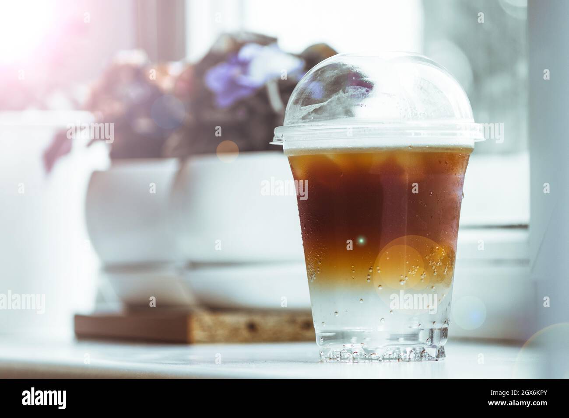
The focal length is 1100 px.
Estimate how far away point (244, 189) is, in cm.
69.0
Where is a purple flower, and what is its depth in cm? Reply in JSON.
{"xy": [249, 72], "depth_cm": 72.3}
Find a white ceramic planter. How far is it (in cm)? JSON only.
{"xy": [236, 211], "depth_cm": 69.2}
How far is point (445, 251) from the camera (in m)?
0.536
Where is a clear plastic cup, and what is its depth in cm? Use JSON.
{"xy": [380, 200], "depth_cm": 52.4}
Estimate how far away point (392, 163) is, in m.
0.524
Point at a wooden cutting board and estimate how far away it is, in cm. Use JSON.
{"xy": [197, 326], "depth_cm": 68.2}
